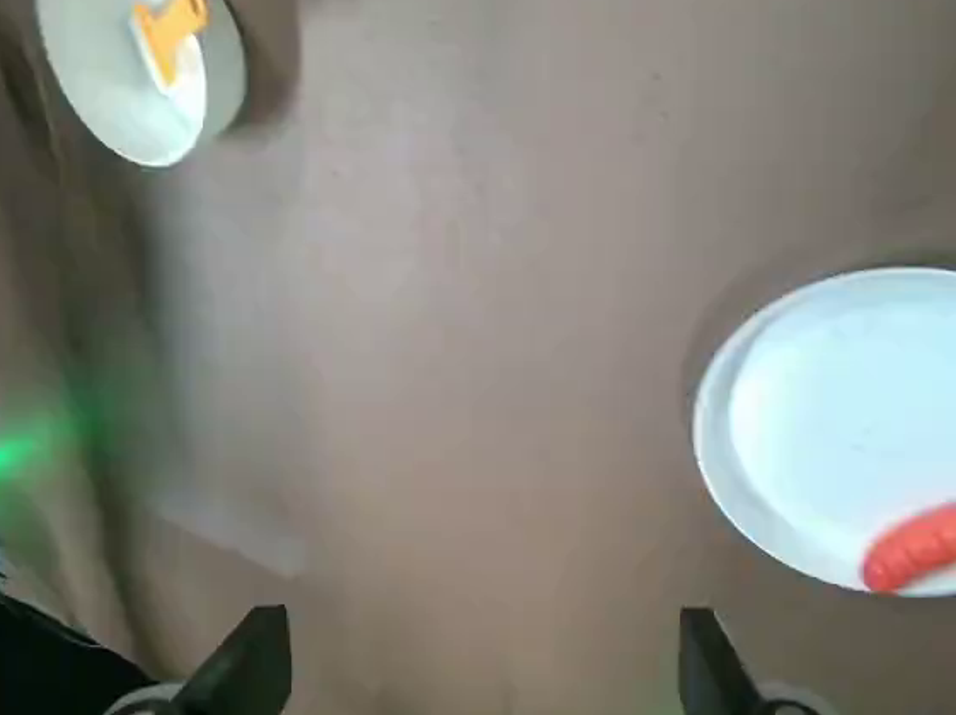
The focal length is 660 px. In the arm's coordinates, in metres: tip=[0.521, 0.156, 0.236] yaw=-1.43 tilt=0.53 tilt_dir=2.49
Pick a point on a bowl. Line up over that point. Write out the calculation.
Bowl: at (140, 74)
Going straight down, the gripper lands at: (679, 295)
Error right in the picture ≈ -0.342 m
Error up in the picture ≈ 0.106 m
Picture right, in the arm's axes = (cos(yaw), sin(yaw)) = (cos(-1.43), sin(-1.43)) = (0.140, -0.990)
Picture up, in the arm's axes = (-sin(yaw), cos(yaw)) = (0.990, 0.140)
Move = error right × picture right + error up × picture up = -0.342 × (0.140, -0.990) + 0.106 × (0.990, 0.140) = (0.057, 0.353) m
Target = tip + move = (0.521, 0.156) + (0.057, 0.353) = (0.578, 0.509) m
Length of the move = √(0.057² + 0.353²) = 0.358 m
Lined up before moving (within 0.02 m)? 0.358 ≥ 0.02, so no
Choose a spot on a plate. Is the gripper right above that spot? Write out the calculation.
Plate: at (881, 416)
Going straight down, the gripper lands at: (679, 295)
Error right in the picture ≈ 0.105 m
Error up in the picture ≈ -0.047 m
Picture right, in the arm's axes = (cos(yaw), sin(yaw)) = (cos(-1.43), sin(-1.43)) = (0.140, -0.990)
Picture up, in the arm's axes = (-sin(yaw), cos(yaw)) = (0.990, 0.140)
Move = error right × picture right + error up × picture up = 0.105 × (0.140, -0.990) + (-0.047) × (0.990, 0.140) = (-0.032, -0.111) m
Target = tip + move = (0.521, 0.156) + (-0.032, -0.111) = (0.489, 0.045) m
Length of the move = √((-0.032)² + (-0.111)²) = 0.116 m
Lined up (within 0.02 m)? 0.116 ≥ 0.02, so no
